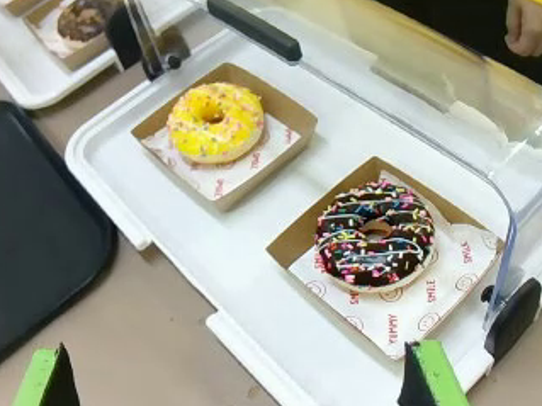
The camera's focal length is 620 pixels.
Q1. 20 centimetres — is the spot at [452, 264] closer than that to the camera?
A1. No.

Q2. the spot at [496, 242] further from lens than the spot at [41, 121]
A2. No.

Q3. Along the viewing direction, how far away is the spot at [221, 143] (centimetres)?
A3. 55

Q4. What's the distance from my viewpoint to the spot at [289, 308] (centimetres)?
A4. 49

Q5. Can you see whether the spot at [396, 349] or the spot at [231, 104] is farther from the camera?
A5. spot at [231, 104]

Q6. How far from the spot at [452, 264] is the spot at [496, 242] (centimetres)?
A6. 4

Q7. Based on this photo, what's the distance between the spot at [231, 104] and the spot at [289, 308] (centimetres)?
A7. 20

